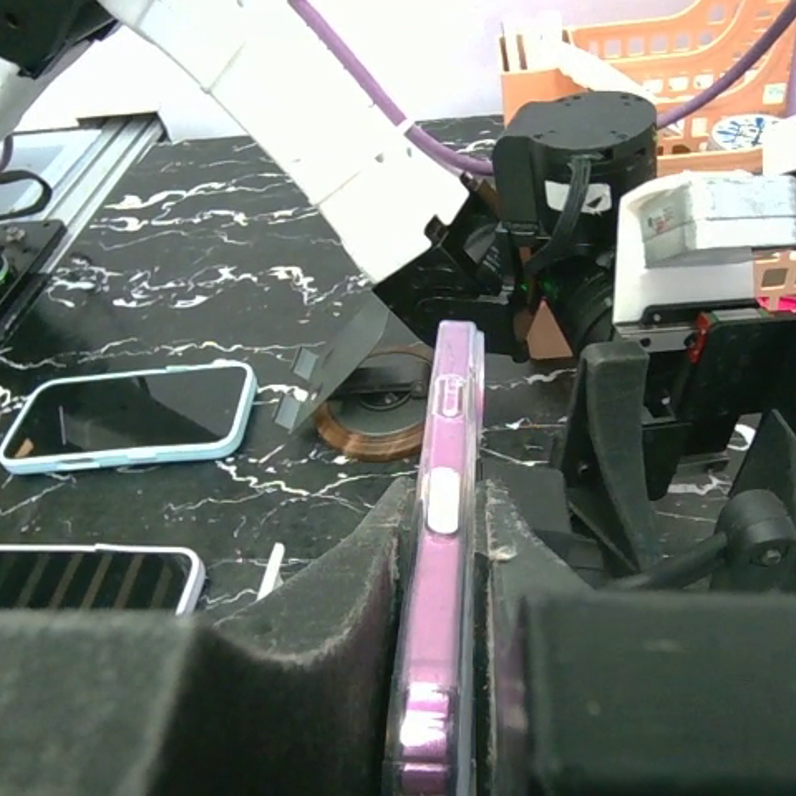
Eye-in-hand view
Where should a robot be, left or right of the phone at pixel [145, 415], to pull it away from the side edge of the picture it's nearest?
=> Right
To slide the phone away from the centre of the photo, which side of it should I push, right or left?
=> Right
